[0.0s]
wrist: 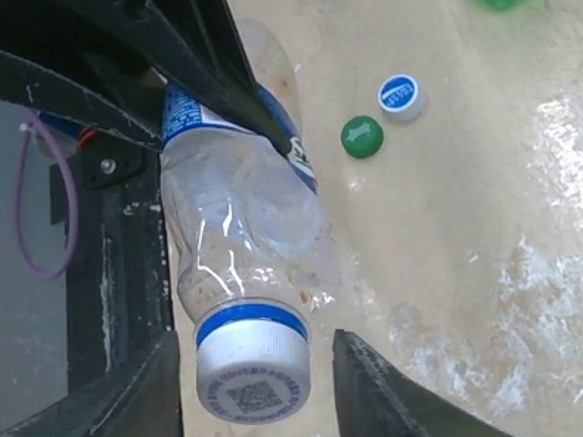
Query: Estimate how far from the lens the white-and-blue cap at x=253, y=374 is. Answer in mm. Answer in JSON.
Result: {"answer_mm": 136}
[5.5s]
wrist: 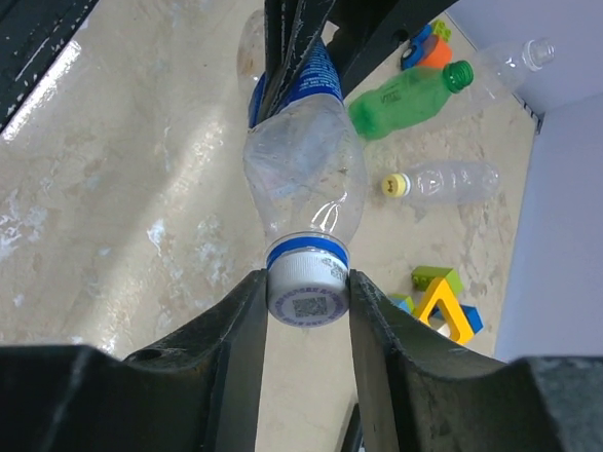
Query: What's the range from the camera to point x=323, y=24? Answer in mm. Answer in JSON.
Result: {"answer_mm": 191}
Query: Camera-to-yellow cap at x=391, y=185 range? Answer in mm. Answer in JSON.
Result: {"answer_mm": 504}
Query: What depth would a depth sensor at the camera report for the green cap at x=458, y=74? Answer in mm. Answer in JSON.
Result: {"answer_mm": 403}
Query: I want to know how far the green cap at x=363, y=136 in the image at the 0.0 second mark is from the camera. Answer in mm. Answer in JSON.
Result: {"answer_mm": 426}
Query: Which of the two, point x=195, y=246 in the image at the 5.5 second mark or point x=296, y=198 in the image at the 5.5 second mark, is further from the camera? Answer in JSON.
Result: {"answer": "point x=195, y=246 in the image at the 5.5 second mark"}
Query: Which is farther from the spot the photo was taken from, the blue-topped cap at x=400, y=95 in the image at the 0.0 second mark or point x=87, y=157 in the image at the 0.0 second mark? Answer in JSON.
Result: {"answer": "point x=87, y=157 in the image at the 0.0 second mark"}
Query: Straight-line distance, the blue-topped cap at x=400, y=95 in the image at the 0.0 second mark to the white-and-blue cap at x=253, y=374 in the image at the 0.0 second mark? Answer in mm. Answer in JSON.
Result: {"answer_mm": 323}
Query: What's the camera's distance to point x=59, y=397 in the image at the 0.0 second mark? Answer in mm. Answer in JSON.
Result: {"answer_mm": 482}
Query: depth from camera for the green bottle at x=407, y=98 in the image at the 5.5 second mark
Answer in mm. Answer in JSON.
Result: {"answer_mm": 439}
